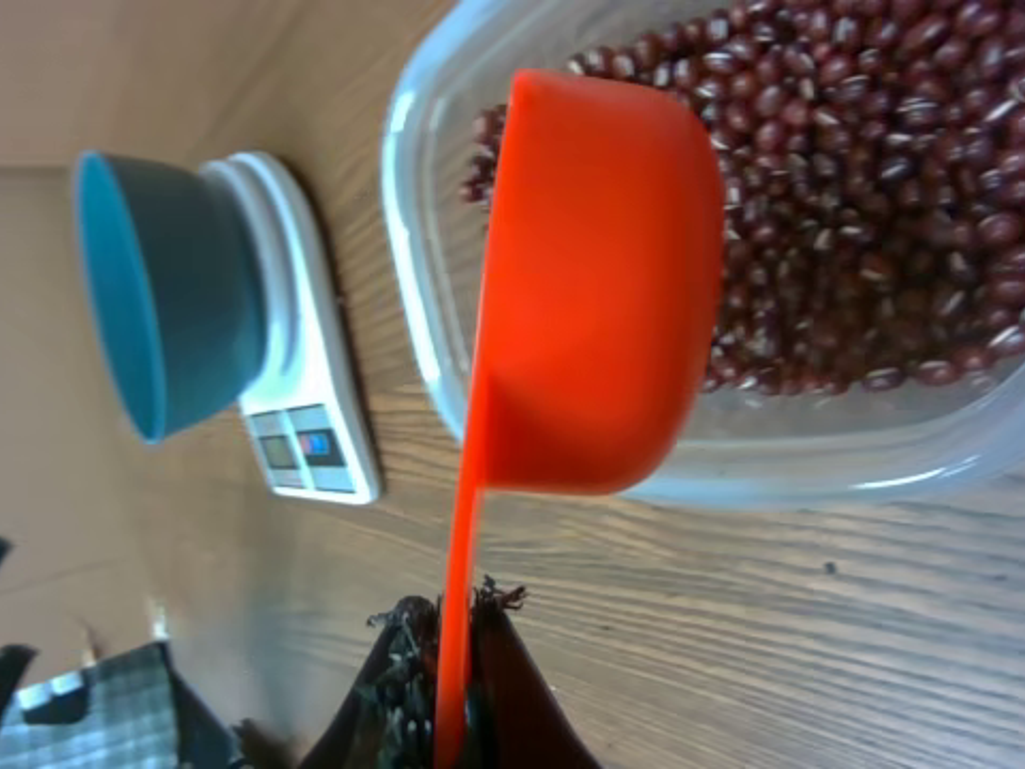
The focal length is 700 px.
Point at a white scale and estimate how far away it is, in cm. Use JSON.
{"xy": [297, 404], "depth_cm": 41.9}
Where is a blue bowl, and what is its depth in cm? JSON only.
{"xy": [169, 265], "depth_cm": 33.5}
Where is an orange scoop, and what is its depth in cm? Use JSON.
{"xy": [607, 203], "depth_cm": 9.6}
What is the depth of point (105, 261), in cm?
45.1
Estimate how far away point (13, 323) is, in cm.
101.2
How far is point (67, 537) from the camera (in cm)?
106.8
